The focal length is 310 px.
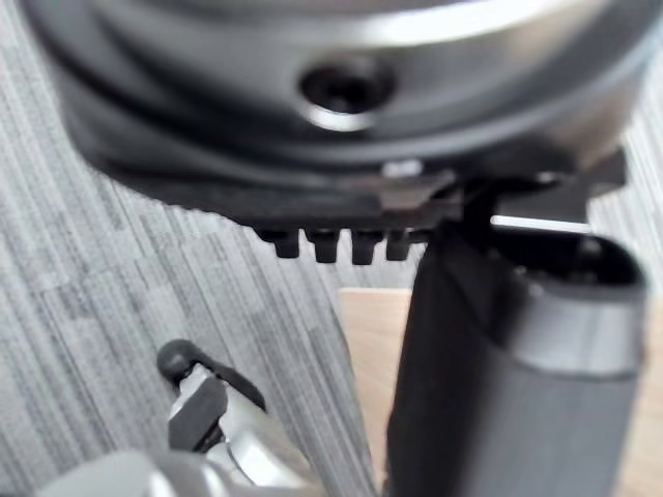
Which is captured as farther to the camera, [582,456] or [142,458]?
[142,458]

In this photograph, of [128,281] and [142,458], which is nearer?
[142,458]

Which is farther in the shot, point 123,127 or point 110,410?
point 110,410

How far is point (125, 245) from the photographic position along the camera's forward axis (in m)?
0.481

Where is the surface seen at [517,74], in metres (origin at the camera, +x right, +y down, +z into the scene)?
(0.021, -0.024, 0.038)

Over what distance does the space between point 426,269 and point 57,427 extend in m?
0.598

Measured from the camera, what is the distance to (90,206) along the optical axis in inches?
18.29

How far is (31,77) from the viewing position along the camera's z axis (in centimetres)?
44.1

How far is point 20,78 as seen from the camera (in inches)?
17.13

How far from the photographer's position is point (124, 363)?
1.536 ft

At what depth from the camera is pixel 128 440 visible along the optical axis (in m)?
0.462

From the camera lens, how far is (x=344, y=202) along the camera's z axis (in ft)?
0.166

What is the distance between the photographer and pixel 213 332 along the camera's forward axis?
20.66 inches

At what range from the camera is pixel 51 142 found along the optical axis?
1.473 ft

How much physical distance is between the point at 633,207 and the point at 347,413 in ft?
3.083

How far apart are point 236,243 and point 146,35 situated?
54.6cm

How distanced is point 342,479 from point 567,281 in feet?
2.251

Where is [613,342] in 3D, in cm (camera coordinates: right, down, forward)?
(3.2, 0.9, 3.7)

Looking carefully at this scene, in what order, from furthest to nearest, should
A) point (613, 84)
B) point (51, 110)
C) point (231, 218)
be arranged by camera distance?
point (51, 110), point (231, 218), point (613, 84)

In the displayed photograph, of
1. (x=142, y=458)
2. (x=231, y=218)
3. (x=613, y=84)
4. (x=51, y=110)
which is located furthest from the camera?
(x=51, y=110)

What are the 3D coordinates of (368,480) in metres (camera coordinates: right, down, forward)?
(0.046, 0.422, 0.621)

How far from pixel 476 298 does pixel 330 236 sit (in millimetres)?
65

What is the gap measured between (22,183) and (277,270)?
38.5cm
